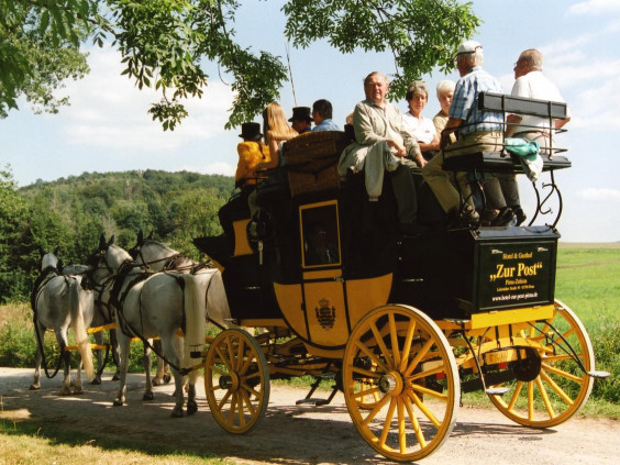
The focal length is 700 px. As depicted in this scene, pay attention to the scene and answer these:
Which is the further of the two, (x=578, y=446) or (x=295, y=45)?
(x=295, y=45)

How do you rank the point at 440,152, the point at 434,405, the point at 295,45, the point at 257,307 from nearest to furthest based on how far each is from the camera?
the point at 440,152
the point at 257,307
the point at 434,405
the point at 295,45

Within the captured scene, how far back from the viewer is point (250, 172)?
767 cm

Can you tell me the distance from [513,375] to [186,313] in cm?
391

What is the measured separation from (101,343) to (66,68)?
51.8 ft

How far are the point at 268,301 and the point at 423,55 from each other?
23.6 ft

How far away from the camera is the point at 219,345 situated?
7.54 m

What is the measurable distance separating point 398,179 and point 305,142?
100 centimetres

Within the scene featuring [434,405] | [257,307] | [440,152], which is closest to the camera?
[440,152]

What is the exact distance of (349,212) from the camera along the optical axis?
6.18 meters

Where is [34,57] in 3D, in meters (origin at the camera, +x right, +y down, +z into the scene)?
(-8.88, -5.64, 22.40)

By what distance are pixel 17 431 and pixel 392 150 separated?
5.23 m

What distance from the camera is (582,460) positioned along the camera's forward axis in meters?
5.97

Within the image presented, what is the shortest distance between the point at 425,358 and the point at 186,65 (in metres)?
5.00

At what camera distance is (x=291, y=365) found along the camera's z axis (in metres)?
7.26

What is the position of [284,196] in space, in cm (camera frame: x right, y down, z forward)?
(-25, -36, 683)

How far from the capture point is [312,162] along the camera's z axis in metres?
6.38

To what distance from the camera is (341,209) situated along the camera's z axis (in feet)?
20.4

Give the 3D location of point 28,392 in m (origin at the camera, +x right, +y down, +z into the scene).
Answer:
(-4.44, 2.53, 10.94)

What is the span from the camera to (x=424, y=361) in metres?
6.33

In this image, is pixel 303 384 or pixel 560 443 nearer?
pixel 560 443

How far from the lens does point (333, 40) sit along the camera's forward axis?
45.4ft

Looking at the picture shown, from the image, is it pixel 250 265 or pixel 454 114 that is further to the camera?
pixel 250 265
